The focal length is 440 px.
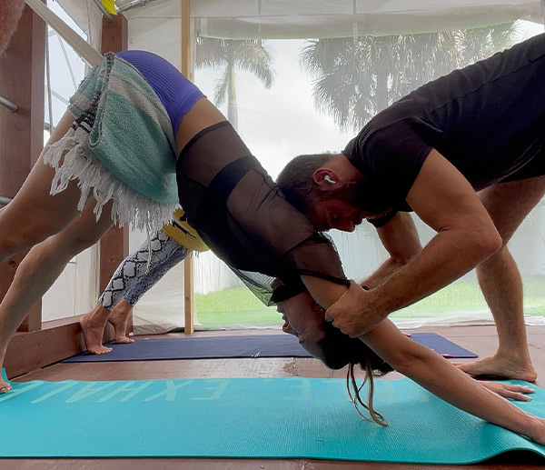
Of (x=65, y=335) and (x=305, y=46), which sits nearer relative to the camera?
(x=65, y=335)

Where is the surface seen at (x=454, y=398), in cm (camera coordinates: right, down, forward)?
(36, 33, 89)

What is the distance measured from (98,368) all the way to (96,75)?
1239 millimetres

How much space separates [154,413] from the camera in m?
1.14

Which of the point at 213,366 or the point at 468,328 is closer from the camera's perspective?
the point at 213,366

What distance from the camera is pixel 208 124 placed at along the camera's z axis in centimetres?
108

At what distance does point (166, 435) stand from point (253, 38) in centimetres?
300

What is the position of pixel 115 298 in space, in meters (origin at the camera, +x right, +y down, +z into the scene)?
(-0.80, 0.32, 2.27)

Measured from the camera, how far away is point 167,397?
129 centimetres

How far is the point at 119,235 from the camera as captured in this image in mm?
2846

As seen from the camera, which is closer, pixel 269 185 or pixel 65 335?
pixel 269 185

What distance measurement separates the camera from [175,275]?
3172mm

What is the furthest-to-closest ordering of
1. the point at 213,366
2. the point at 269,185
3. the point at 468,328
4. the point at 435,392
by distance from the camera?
the point at 468,328, the point at 213,366, the point at 269,185, the point at 435,392

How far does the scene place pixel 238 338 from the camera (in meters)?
2.55

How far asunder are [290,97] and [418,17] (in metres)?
1.10

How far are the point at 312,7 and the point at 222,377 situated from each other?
283cm

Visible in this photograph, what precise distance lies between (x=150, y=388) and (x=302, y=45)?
8.98ft

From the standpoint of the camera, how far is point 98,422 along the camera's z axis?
1077 millimetres

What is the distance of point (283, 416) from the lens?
108 cm

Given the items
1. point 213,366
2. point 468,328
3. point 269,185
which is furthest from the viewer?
point 468,328

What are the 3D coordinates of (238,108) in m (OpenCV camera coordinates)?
(-0.25, -0.92, 3.25)

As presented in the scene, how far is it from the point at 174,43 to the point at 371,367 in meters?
3.00

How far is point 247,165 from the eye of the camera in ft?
3.51
